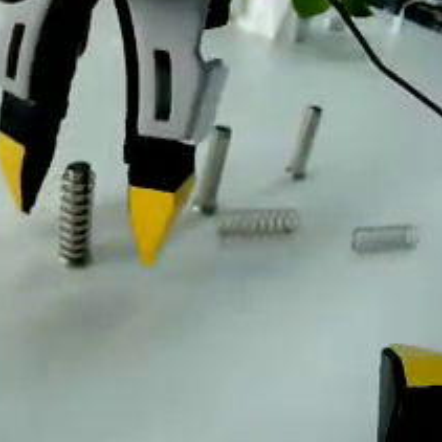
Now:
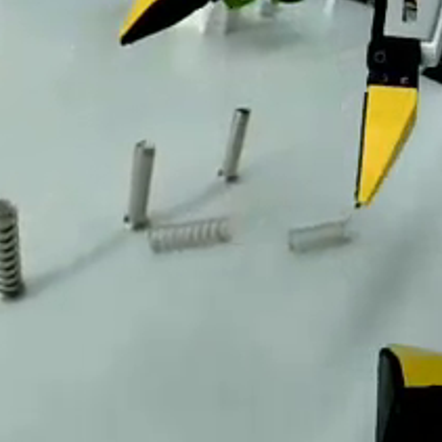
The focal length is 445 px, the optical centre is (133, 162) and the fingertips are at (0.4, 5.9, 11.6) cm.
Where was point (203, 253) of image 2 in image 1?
[269, 243]
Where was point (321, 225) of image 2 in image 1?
[384, 226]
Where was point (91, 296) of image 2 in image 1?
[156, 272]
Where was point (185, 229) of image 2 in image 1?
[253, 216]
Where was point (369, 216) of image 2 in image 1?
[430, 224]
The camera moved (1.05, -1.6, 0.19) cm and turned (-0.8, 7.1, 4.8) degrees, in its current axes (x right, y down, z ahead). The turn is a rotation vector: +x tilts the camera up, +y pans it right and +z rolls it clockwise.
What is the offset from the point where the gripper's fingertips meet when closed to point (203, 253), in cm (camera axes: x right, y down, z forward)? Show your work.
Match in image 1: (269, 243)
Lens distortion: small
With the camera's turn undone = (269, 243) rotated by (0.8, -7.1, -4.8) degrees = (216, 225)
Disparity in y = 225 - 253 = -28 px
Pixels from centre = 225 - 162 = 63 px
Depth = (focal length * move down - pixels from centre * move ahead) / disparity = (445 * (-1.6) - 63 * 0.19) / (-28) = (-712 - 11.97) / (-28) = -723.97 / (-28) = 25.9 cm
Right of the camera: about 4.2 cm
Down from the camera: about 5.4 cm
From the fingertips = (right, down, depth) - fingertips = (4.2, 5.4, 25.9) - (0.4, 5.9, 11.6) = (3.8, -0.5, 14.3) cm
Between the fingers? no
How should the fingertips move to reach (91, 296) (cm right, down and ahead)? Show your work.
Match in image 1: (156, 272)
Lens distortion: small
With the camera's turn undone = (156, 272) rotated by (0.8, -7.1, -4.8) degrees = (110, 265)
Disparity in y = 265 - 296 = -31 px
Pixels from centre = 265 - 162 = 103 px
Depth = (focal length * move down - pixels from centre * move ahead) / disparity = (445 * (-1.6) - 103 * 0.19) / (-31) = (-712 - 19.57) / (-31) = -731.57 / (-31) = 23.6 cm
Right of the camera: about -2.3 cm
Down from the camera: about 7.4 cm
From the fingertips = (right, down, depth) - fingertips = (-2.3, 7.4, 23.6) - (0.4, 5.9, 11.6) = (-2.7, 1.5, 12.0) cm
Between the fingers? no
